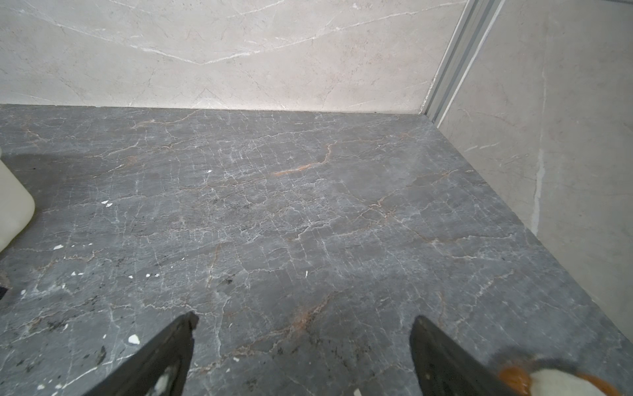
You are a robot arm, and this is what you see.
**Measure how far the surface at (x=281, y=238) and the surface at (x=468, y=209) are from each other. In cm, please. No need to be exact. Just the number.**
23

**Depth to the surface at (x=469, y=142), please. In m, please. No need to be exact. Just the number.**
0.38

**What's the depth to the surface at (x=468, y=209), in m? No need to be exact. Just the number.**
0.27

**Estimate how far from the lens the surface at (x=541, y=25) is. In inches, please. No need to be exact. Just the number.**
11

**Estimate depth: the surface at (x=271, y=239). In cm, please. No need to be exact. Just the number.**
22

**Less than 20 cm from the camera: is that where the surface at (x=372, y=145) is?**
No

